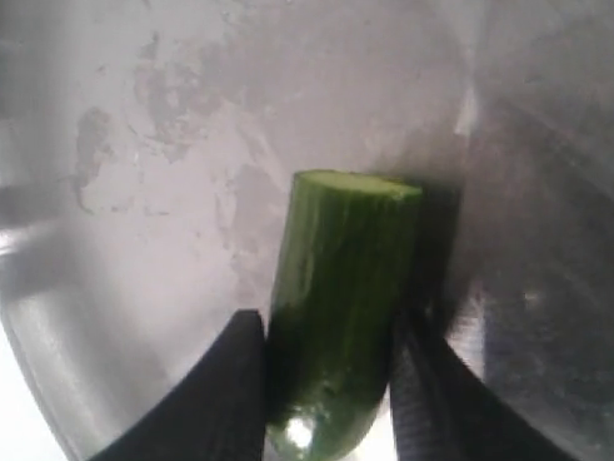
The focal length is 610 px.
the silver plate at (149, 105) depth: 15.2 centimeters.
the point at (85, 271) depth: 16.2 centimeters.
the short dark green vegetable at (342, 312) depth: 10.8 centimeters.
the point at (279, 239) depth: 13.9 centimeters.
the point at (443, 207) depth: 12.2 centimeters.
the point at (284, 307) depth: 11.3 centimeters.
